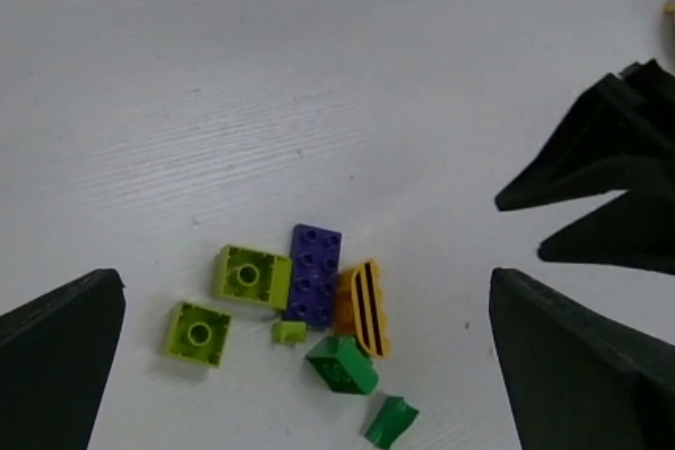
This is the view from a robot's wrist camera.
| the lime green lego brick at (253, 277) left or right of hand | left |
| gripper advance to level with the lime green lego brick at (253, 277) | 0.124 meters |
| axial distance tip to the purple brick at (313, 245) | 0.157 meters |
